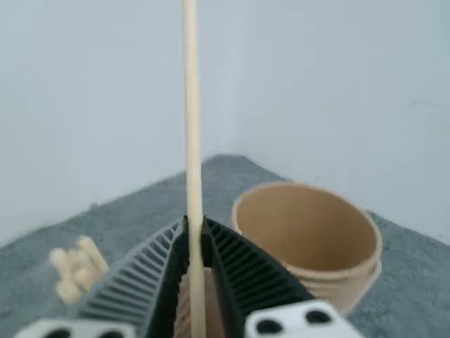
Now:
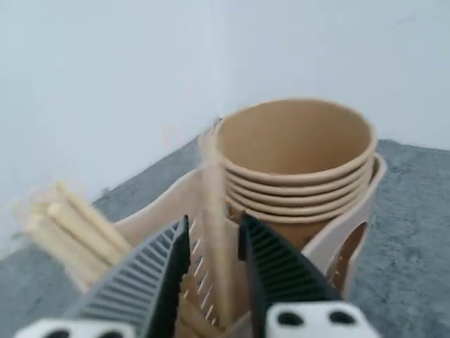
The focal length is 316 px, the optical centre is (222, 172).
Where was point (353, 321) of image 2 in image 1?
on the gripper
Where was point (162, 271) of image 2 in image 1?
on the gripper
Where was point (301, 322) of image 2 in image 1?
on the gripper
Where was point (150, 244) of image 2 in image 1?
on the gripper
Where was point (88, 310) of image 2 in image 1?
on the gripper
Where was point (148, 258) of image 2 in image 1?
on the gripper
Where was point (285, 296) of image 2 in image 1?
on the gripper
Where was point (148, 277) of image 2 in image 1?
on the gripper
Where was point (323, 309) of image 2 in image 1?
on the gripper
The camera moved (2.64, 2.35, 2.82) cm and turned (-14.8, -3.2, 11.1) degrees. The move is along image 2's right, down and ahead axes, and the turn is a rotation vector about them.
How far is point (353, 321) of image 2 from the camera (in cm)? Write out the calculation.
Same point in image 1: it moves with the camera, so can't triangulate
Estimated depth ≈ 7.3 cm
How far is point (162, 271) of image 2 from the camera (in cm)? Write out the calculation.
Same point in image 1: it moves with the camera, so can't triangulate
Estimated depth ≈ 9.5 cm
